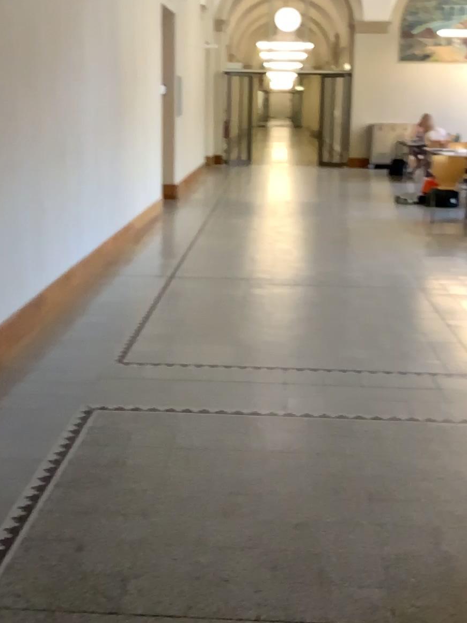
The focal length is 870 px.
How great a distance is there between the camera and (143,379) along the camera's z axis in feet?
15.0

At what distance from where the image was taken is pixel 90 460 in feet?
11.8

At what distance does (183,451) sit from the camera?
3683 millimetres

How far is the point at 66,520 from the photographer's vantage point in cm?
308

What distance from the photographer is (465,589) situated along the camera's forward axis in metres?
2.71

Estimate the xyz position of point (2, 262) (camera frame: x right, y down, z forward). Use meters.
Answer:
(-1.29, -0.27, 4.84)

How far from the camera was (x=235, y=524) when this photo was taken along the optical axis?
3.08 meters

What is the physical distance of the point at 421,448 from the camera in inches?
148

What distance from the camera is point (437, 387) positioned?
4.52 m

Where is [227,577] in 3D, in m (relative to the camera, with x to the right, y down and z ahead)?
(-0.02, 0.82, 2.76)

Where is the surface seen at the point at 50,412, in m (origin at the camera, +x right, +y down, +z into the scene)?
(-0.85, 0.47, 4.09)

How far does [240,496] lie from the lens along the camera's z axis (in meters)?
3.29
